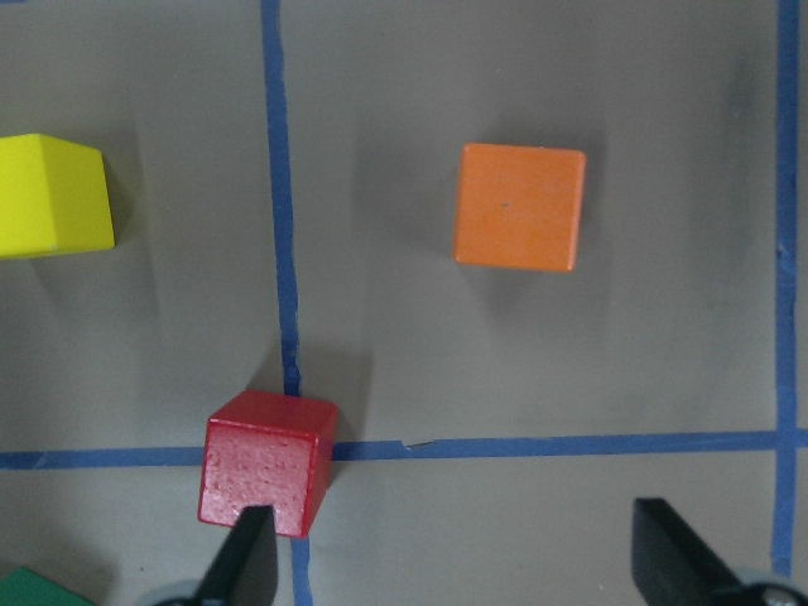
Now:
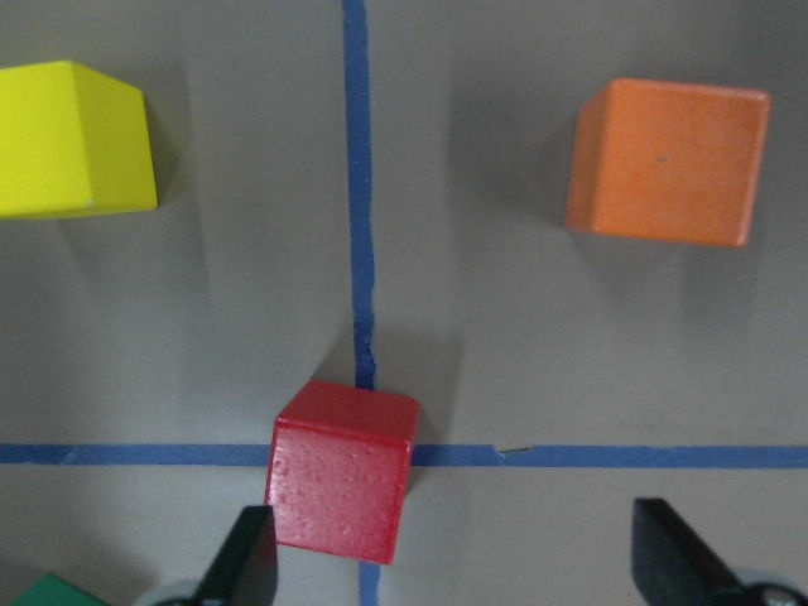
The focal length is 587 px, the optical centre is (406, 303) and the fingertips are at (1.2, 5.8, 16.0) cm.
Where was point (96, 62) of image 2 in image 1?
[61, 131]
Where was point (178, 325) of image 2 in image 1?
[133, 346]
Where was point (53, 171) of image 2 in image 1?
[24, 220]
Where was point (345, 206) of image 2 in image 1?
[271, 243]
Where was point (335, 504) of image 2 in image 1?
[258, 489]
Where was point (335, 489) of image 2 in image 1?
[258, 476]
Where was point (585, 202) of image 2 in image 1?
[454, 238]
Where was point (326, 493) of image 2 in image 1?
[251, 480]
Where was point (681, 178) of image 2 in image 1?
[520, 219]
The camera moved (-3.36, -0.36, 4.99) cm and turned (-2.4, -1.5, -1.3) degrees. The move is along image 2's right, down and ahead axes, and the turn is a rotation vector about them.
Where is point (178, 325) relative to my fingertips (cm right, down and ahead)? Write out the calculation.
Same point in image 1: (133, 346)
Lens distortion: small
Corrected for the turn = (133, 346) rotated by (2.4, 1.5, 1.3) degrees = (151, 315)
Shift in x = 151 - 178 = -27 px
Pixels from centre = 151 - 406 = -255 px
Depth = (focal length * move right - pixels from centre * move ahead) / shift = (587 * (-3.36) - (-255) * 4.99) / (-27) = (-1972.32 - (-1272.45)) / (-27) = -699.87 / (-27) = 25.9 cm
Right of the camera = (x - centre x) * depth / focal length = (178 - 406) * 25.9 / 587 = -10.1 cm
Down from the camera = (y - centre y) * depth / focal length = (325 - 303) * 25.9 / 587 = 1.0 cm
From the fingertips = (right, down, depth) - fingertips = (-10.1, 1.0, 25.9) - (1.2, 5.8, 16.0) = (-11.3, -4.8, 9.9) cm
Is that point where the fingertips would close? no
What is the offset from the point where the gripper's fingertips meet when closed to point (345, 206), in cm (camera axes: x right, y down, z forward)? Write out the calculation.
Same point in image 1: (271, 243)
Lens distortion: small
Corrected for the turn = (271, 243) rotated by (2.4, 1.5, 1.3) degrees = (288, 216)
Shift in x = 288 - 345 = -57 px
Pixels from centre = 288 - 406 = -118 px
Depth = (focal length * move right - pixels from centre * move ahead) / shift = (587 * (-3.36) - (-118) * 4.99) / (-57) = (-1972.32 - (-588.82)) / (-57) = -1383.5 / (-57) = 24.3 cm
Right of the camera = (x - centre x) * depth / focal length = (345 - 406) * 24.3 / 587 = -2.5 cm
Down from the camera = (y - centre y) * depth / focal length = (206 - 303) * 24.3 / 587 = -4.0 cm
From the fingertips = (right, down, depth) - fingertips = (-2.5, -4.0, 24.3) - (1.2, 5.8, 16.0) = (-3.7, -9.8, 8.3) cm
Is that point where the fingertips would close? no
